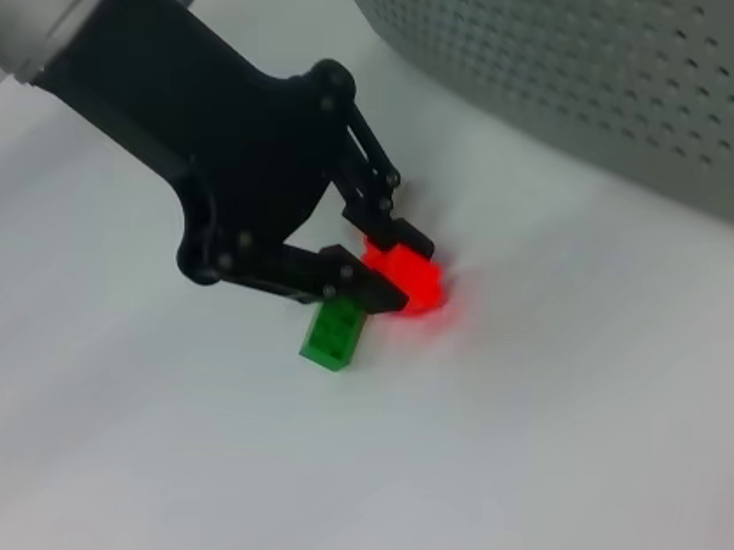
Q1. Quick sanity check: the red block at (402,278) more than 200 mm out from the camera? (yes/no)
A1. yes

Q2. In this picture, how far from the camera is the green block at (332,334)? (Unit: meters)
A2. around 0.399 m

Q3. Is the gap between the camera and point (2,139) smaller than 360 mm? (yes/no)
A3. no

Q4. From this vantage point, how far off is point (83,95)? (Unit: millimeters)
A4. around 300 mm

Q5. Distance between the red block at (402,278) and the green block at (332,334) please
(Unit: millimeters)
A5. around 34 mm

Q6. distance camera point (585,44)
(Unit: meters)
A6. around 0.321 m

